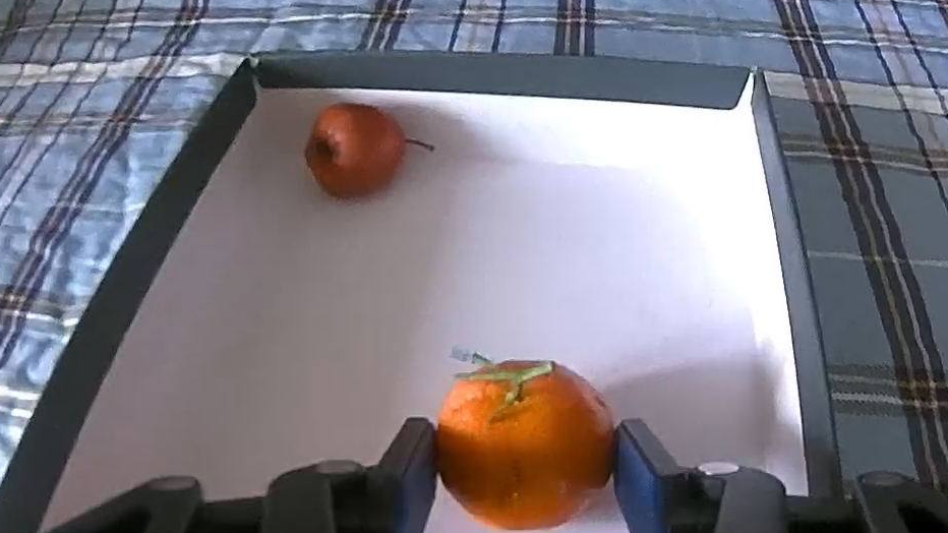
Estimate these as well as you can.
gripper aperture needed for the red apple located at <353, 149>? 0.03 m
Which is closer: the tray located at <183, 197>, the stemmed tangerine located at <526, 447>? The stemmed tangerine
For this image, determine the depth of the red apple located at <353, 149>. 0.24 m
